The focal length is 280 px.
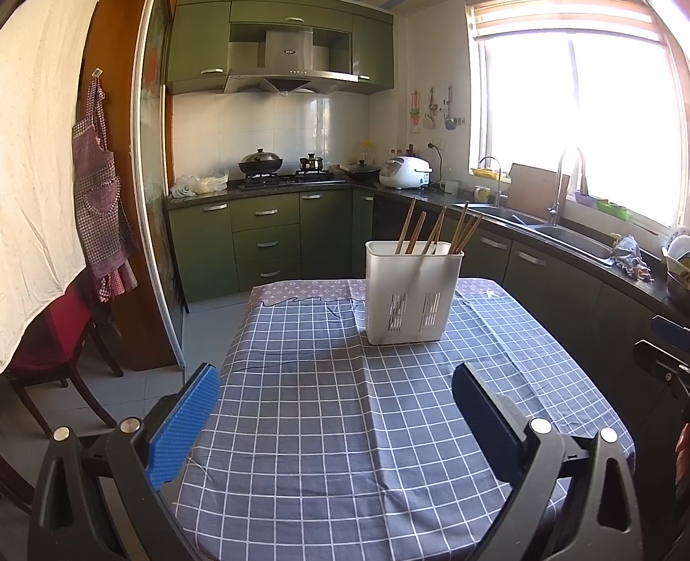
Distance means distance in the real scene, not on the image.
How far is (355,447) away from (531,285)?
0.94 m

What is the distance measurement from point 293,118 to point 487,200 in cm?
166.2

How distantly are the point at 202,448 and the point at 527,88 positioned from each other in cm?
208.9

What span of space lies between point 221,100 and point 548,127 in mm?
2281

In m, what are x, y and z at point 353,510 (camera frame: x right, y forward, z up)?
(0.011, 0.208, -0.222)

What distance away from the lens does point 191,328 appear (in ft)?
5.38

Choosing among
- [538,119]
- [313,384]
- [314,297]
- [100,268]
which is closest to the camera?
[313,384]

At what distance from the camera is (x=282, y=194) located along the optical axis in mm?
1773

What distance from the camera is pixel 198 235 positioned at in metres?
1.62

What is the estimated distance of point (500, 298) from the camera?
61.0 centimetres

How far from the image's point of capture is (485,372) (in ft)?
1.28

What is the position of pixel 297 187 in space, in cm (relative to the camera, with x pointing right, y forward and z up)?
(-31.1, 180.2, 62.4)

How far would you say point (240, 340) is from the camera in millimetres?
462

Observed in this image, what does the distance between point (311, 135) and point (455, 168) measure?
4.066 feet

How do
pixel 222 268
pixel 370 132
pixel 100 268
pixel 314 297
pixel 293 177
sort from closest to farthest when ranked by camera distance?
pixel 314 297 < pixel 100 268 < pixel 222 268 < pixel 293 177 < pixel 370 132

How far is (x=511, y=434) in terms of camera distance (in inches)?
2.51

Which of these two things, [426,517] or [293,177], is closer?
[426,517]

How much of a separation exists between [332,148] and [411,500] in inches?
100.15

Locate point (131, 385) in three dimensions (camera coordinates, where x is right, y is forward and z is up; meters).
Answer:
(-1.140, 1.121, -0.557)

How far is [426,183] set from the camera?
1.75 meters

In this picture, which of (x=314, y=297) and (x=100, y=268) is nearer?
(x=314, y=297)

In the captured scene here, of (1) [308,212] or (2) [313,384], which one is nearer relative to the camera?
(2) [313,384]

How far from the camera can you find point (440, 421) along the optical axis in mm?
310
